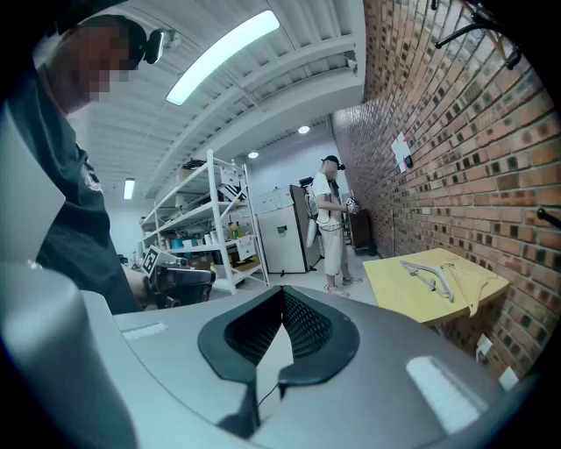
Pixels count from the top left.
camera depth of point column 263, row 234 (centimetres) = 302.5
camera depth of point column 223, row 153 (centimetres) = 209.0
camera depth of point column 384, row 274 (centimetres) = 58.4
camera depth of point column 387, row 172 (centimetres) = 136.0
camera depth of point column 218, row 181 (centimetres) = 151.6
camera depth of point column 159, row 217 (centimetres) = 230.1
